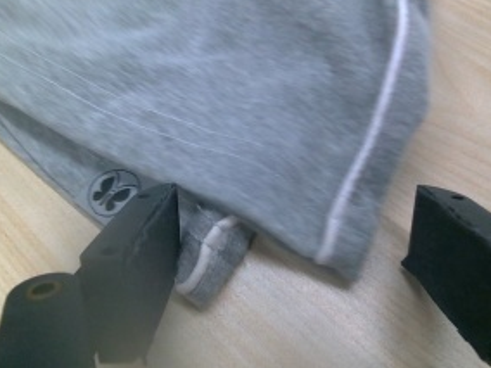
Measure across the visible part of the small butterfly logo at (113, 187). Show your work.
Real size ~ 1.5 cm
Edge pixels: (92, 209), (129, 172)
Size in pixels = sqrt((129 - 92)**2 + (209 - 172)**2) = 52 px
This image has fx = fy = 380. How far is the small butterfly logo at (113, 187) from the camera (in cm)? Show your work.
Depth = focal length * real size / size in pixels = 380 * 1.5 / 52 = 11.0 cm
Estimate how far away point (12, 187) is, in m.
0.121
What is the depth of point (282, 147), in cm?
10.3
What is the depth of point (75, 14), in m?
0.141
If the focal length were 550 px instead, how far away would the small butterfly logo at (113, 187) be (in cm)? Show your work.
Depth = focal length * real size / size in pixels = 550 * 1.5 / 52 = 15.9 cm
